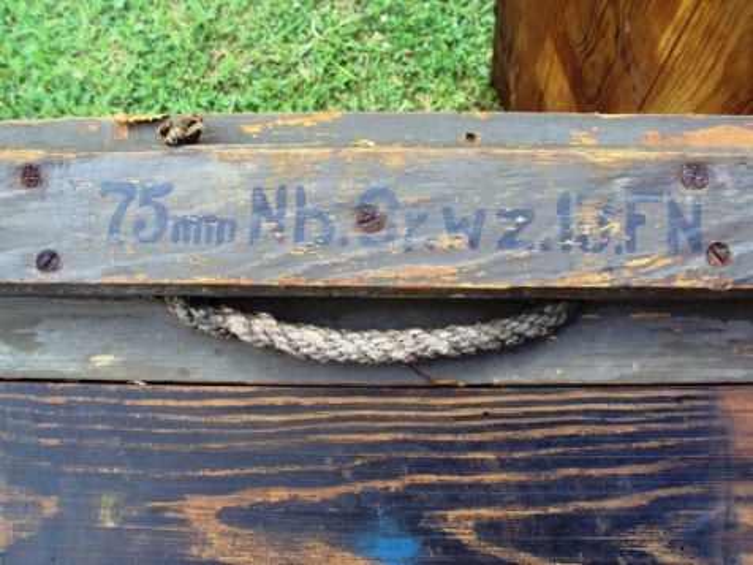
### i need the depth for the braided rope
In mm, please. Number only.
473

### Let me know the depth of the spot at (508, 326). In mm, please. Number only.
470

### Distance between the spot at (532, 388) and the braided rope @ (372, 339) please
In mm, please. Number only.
72

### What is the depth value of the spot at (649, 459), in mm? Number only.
480

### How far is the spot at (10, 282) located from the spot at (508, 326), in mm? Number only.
200

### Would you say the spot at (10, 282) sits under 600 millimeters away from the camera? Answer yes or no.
yes

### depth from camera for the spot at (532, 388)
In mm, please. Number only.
487

